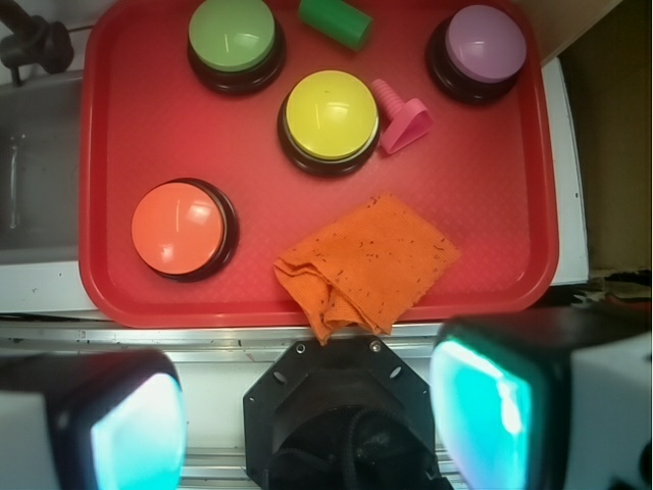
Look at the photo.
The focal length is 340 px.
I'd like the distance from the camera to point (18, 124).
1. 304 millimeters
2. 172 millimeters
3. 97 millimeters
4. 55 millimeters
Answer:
1.
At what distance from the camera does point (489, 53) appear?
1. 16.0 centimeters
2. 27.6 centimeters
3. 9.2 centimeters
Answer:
2.
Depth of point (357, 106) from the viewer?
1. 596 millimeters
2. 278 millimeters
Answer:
2.
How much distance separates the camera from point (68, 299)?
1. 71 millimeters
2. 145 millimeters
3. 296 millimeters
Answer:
3.
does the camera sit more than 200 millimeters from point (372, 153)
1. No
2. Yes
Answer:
2.
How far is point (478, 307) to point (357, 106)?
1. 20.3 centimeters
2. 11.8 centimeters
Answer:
1.
